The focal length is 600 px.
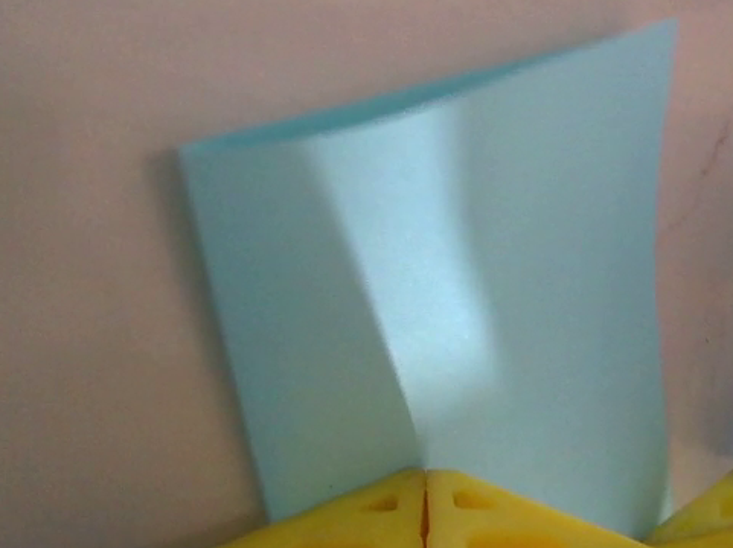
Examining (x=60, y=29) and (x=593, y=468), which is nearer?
(x=60, y=29)

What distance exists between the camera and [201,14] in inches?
2.61

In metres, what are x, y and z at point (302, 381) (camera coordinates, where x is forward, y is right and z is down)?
(0.079, -0.008, 0.014)

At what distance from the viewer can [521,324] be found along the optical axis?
0.104 meters

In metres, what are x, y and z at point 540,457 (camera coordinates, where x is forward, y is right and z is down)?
(0.112, 0.033, 0.035)

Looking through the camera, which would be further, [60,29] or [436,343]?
[436,343]

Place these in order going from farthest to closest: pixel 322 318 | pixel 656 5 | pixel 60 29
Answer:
pixel 656 5 → pixel 322 318 → pixel 60 29

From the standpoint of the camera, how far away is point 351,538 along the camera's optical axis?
0.070 m

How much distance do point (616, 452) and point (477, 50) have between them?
92 mm

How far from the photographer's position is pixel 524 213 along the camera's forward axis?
0.330ft

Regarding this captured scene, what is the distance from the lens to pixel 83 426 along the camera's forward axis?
6.5cm

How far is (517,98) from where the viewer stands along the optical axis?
0.096 metres

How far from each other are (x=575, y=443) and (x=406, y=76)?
80 mm

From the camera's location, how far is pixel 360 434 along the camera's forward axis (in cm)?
8.6

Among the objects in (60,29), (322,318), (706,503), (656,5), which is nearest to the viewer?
(60,29)

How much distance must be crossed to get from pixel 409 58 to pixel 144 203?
0.134 feet

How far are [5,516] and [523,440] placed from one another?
80 millimetres

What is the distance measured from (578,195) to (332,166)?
2.11 inches

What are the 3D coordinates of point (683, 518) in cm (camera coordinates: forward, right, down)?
(14.1, 7.8, 6.0)

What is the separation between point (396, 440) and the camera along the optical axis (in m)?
0.090

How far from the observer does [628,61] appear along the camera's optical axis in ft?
0.370

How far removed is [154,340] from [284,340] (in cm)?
1.6

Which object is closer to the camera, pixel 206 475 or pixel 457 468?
pixel 206 475
